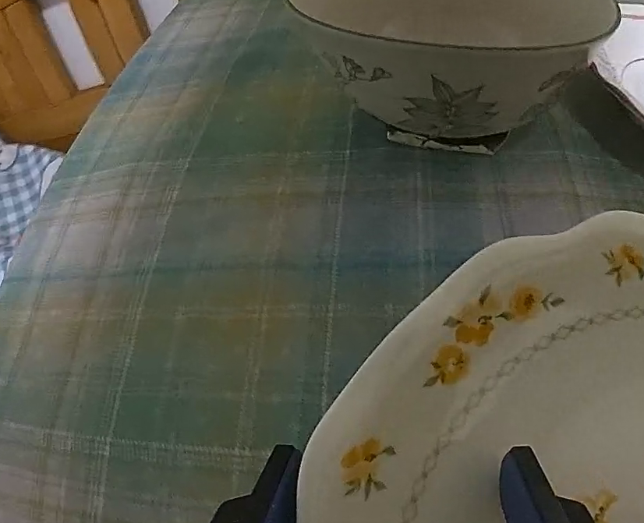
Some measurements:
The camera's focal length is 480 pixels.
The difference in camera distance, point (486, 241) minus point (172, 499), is thirty-six millimetres.
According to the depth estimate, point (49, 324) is one hundred seventy-six millimetres from the camera.
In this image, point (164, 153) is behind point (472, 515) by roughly one hundred twenty millimetres.
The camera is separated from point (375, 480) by one hundred millimetres.
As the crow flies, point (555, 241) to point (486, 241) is forty-six millimetres.
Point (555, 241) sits one hundred twenty millimetres from the camera.
